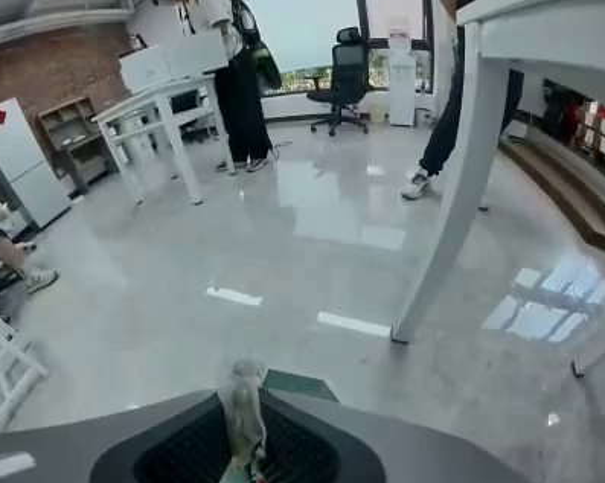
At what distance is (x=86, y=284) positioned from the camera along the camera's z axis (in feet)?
2.921

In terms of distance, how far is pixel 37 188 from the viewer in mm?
1460

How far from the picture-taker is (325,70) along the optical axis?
3084mm

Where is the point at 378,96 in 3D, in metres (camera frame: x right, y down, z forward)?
(1.070, -1.911, 2.925)

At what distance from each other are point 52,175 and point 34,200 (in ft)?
1.207

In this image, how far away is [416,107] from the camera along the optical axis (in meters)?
2.827

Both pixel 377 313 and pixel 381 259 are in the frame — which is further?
pixel 381 259

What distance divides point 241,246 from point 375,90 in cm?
314.6

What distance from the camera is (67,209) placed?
6.317 ft

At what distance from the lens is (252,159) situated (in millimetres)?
1874

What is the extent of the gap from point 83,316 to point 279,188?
1.356 meters

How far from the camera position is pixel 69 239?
1.312 meters

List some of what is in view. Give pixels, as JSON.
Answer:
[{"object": "crumpled clear wrapper", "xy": [246, 396]}]

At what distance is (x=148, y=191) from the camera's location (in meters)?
1.830

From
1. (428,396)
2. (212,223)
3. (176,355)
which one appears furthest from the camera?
(212,223)

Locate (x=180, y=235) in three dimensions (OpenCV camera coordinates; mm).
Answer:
(-675, -48, 1170)

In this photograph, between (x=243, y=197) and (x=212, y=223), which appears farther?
(x=243, y=197)

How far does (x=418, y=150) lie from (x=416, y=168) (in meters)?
0.484
